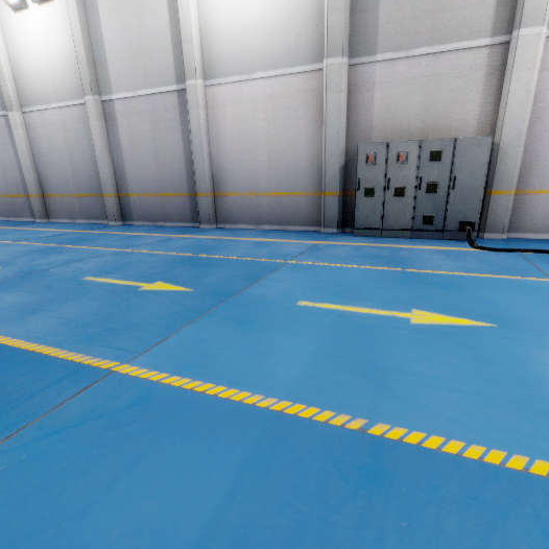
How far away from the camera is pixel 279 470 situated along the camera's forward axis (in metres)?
1.68

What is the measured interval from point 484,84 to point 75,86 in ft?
40.0

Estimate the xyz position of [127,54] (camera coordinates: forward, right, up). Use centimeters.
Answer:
(1068, -442, 659)

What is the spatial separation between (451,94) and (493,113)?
99 cm

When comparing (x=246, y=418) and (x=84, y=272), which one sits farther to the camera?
(x=84, y=272)

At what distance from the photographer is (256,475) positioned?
1652mm

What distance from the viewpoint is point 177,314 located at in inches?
150

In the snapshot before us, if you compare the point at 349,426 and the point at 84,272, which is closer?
the point at 349,426

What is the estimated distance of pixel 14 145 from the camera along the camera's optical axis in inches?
539

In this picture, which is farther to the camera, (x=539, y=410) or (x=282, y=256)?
(x=282, y=256)

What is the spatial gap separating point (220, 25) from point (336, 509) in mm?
11116

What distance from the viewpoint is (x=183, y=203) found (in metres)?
11.3

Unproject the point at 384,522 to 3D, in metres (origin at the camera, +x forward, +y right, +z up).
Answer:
(1.38, 0.48, -1.09)

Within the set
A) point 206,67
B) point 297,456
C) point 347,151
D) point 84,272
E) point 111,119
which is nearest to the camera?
point 297,456

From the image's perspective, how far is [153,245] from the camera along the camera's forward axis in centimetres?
814

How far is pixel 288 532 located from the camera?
1.36 meters

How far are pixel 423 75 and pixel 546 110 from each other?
2.65 m

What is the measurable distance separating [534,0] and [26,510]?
10.2 metres

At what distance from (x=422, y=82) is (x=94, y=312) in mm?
8273

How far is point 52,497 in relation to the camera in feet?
5.18

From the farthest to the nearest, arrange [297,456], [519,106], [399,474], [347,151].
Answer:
[347,151] → [519,106] → [297,456] → [399,474]

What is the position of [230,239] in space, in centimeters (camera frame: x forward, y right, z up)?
(871, -113, 87)

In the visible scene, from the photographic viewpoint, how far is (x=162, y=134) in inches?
430
